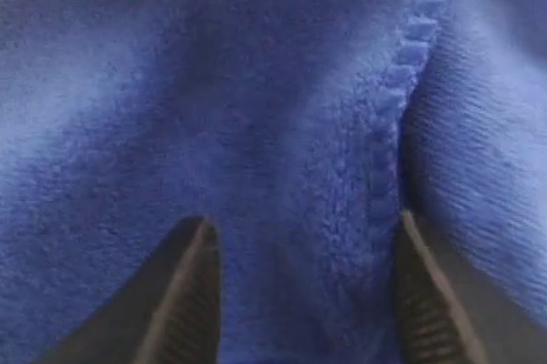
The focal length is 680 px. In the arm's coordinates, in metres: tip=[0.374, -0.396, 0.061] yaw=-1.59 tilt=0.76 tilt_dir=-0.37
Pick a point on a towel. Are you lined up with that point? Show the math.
Towel: at (273, 33)
Going straight down, the gripper lands at: (289, 270)
Offset right in the picture ≈ -0.008 m
Offset up in the picture ≈ 0.042 m
Picture right, in the arm's axes = (cos(yaw), sin(yaw)) = (cos(-1.59), sin(-1.59)) = (-0.019, -1.000)
Picture up, in the arm's axes = (-sin(yaw), cos(yaw)) = (1.000, -0.019)
Move = offset right · picture right + offset up · picture up = -0.008 · (-0.019, -1.000) + 0.042 · (1.000, -0.019) = (0.042, 0.007) m
Goal = tip + move = (0.374, -0.396) + (0.042, 0.007) = (0.416, -0.389) m
Length of the move = √(0.042² + 0.007²) = 0.043 m
Lined up (within 0.02 m)? 0.043 ≥ 0.02, so no
